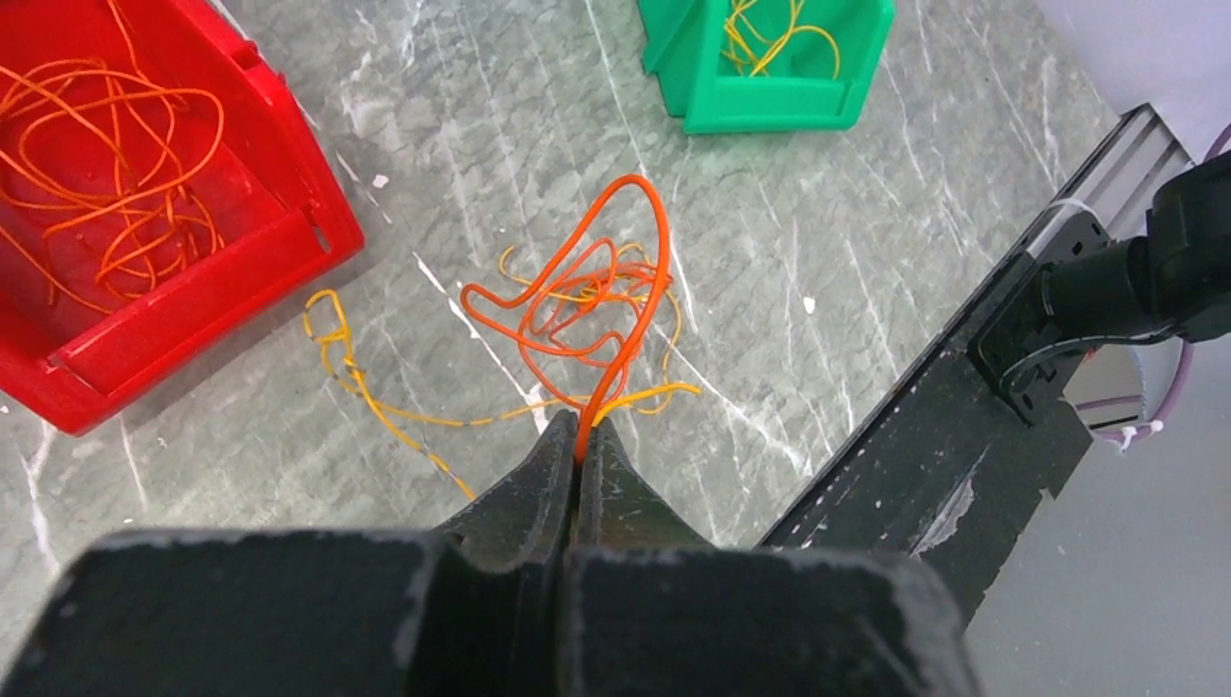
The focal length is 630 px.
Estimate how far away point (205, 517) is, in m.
0.236
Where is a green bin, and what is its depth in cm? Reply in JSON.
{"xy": [762, 102], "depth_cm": 34.4}
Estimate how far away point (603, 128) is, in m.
0.348
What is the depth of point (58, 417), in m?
0.197
